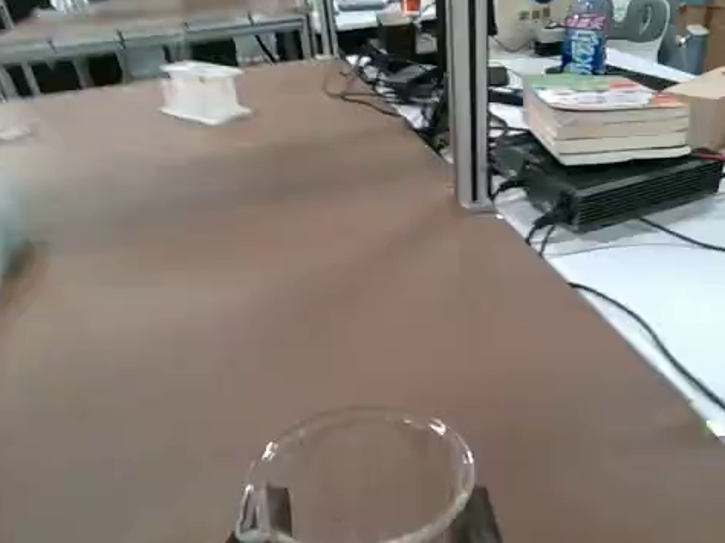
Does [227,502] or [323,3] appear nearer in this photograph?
[227,502]

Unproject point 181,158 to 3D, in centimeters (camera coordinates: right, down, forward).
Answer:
(-33.9, -21.2, 115.6)

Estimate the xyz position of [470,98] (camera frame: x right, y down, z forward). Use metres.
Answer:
(0.140, -0.223, 0.767)

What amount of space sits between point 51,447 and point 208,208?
48.1 cm

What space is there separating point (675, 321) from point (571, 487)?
9.54 inches

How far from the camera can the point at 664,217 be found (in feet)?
2.442

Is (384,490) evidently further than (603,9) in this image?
No

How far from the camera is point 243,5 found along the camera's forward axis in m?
2.675

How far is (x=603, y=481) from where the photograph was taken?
1.339ft

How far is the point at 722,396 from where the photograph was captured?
46.8cm

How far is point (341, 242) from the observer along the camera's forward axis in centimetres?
77.7

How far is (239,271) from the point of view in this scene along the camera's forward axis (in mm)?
743

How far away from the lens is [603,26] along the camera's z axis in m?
1.133

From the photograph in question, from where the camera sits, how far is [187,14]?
2588 mm

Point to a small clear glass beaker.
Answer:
(361,474)

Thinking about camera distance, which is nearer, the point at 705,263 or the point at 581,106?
the point at 705,263

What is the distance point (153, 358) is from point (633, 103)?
65.0 cm

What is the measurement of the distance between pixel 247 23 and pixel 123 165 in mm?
1454
